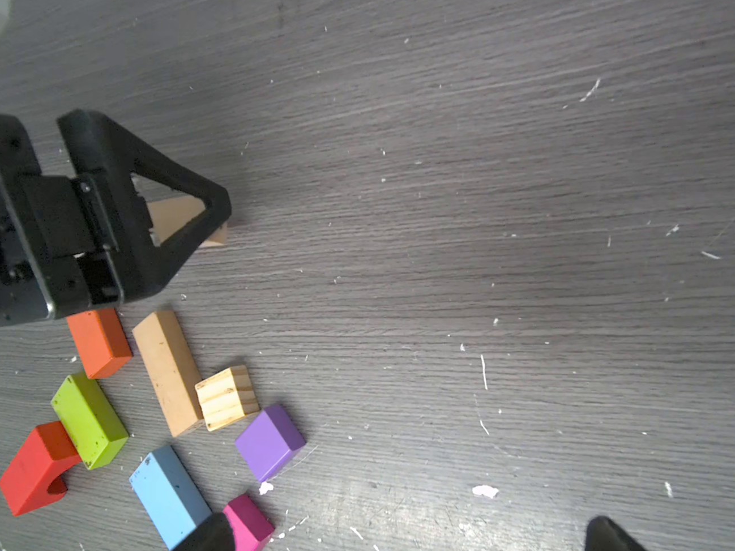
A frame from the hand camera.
1. In this image, is the tan cube near <226, 395> narrower than 7cm?
1. No
2. Yes
2.
2. To grasp the red block near <30, 482>, what opening width is needed?
1. 8.3cm
2. 4.4cm
2.
3. How broad is the purple cube near <268, 445>?
1. 5.1cm
2. 3.3cm
2.
4. In terms of distance to the camera, which is greater: the red block near <30, 482> or the magenta cube near <253, 530>?
1. the red block
2. the magenta cube
1.
5. Measure longest side of the red block near <30, 482>.
1. 6.7cm
2. 12.0cm
3. 21.8cm
1.
6. distance from camera to the tan cube near <226, 395>?
1. 22.9cm
2. 48.2cm
1.
7. The purple cube near <268, 445> vs the green block near <90, 421>, which is nearer the lens?
1. the green block
2. the purple cube
2.
